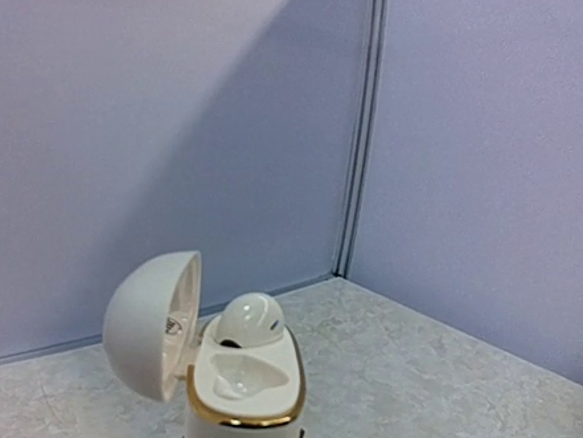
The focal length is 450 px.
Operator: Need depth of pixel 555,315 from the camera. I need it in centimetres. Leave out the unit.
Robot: 73.7
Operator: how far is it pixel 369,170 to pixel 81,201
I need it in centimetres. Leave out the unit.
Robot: 64.3
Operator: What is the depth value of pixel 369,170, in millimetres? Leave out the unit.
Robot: 1005
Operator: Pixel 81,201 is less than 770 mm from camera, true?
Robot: yes
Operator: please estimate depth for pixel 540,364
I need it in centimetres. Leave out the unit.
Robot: 75.9
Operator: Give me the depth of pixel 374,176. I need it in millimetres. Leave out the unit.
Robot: 997
